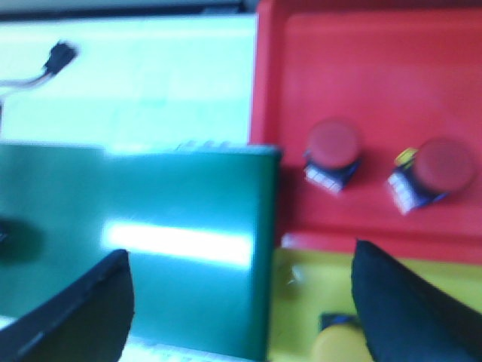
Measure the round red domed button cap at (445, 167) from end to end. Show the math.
Physical size ≈ 3.6 cm
Edges: (445, 138), (445, 191)
Size in pixels = 191 - 138 = 53 px
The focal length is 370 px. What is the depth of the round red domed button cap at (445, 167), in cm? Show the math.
Distance from the camera = focal length * physical size / size in pixels = 370 * 3.6 / 53 = 25.1 cm
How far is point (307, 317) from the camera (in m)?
0.309
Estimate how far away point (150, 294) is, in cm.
27.0
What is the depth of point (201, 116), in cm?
37.4
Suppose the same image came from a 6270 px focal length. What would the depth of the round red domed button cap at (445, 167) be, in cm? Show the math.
Distance from the camera = focal length * physical size / size in pixels = 6270 * 3.6 / 53 = 425.9 cm
